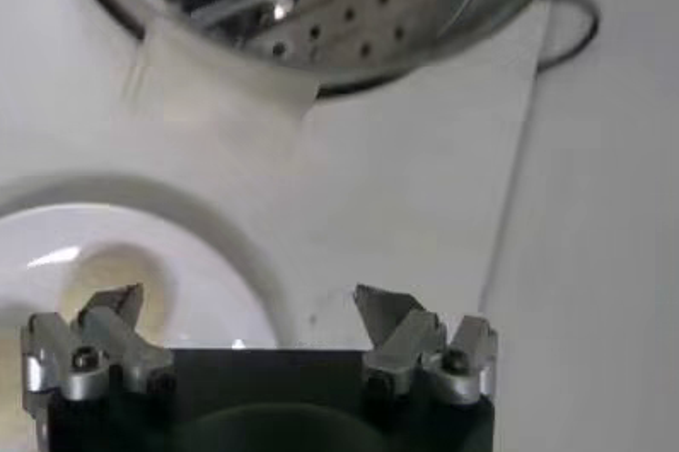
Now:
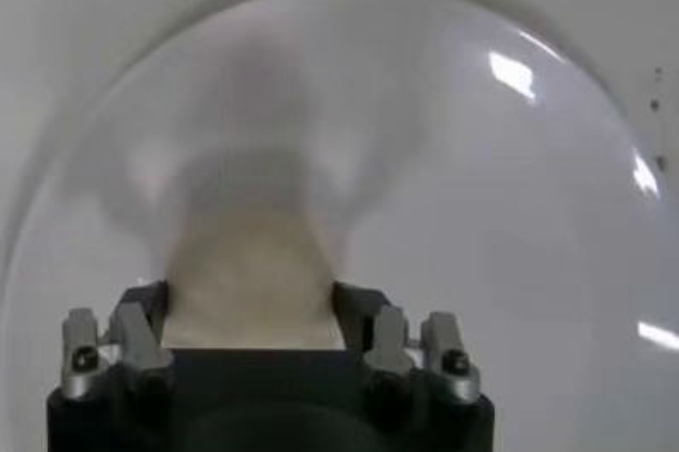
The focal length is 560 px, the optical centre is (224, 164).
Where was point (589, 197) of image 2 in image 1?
hidden
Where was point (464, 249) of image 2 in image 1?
hidden
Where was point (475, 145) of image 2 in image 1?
[191, 311]
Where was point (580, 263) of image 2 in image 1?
hidden
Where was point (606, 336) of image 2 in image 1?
hidden
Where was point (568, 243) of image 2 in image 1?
hidden
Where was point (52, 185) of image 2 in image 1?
out of view
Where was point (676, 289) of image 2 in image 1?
hidden
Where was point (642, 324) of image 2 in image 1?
hidden
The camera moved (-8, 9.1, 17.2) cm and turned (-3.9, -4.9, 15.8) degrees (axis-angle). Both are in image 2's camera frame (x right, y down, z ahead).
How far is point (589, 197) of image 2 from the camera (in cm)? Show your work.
In image 1: hidden, so can't triangulate
Depth by eye: about 26.2 cm
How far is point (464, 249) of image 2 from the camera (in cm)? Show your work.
In image 1: hidden, so can't triangulate
Depth by eye: about 26.9 cm
